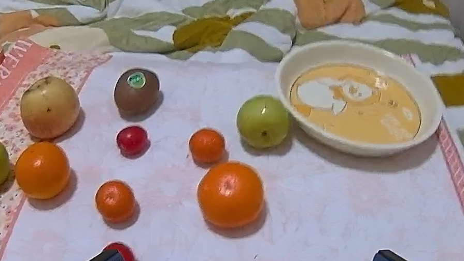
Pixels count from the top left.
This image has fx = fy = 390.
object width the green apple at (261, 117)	5 cm.
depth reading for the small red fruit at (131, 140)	39 cm.
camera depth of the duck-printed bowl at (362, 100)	46 cm.
